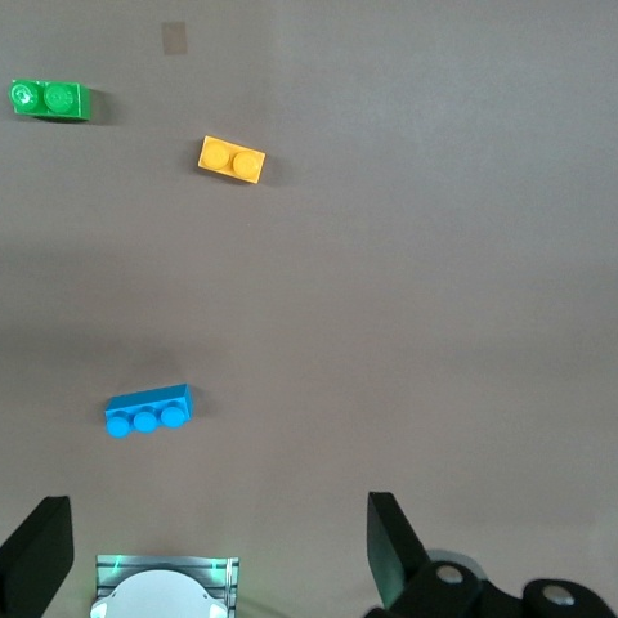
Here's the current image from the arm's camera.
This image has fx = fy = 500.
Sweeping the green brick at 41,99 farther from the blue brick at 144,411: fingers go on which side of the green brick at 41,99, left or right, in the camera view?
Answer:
Right.
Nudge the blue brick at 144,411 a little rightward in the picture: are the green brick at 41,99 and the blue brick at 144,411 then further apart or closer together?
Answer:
Further apart.
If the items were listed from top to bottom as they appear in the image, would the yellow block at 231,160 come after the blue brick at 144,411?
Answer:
No.
